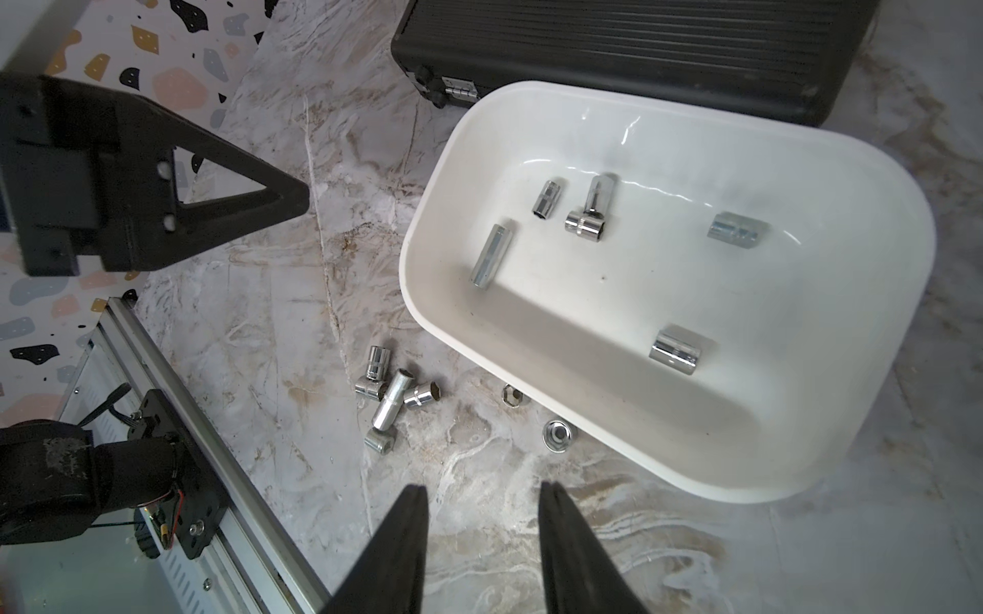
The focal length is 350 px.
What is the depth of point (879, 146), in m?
0.197
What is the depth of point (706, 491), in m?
0.149
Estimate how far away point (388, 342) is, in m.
0.311
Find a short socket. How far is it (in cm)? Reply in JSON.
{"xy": [425, 393], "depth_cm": 27.1}
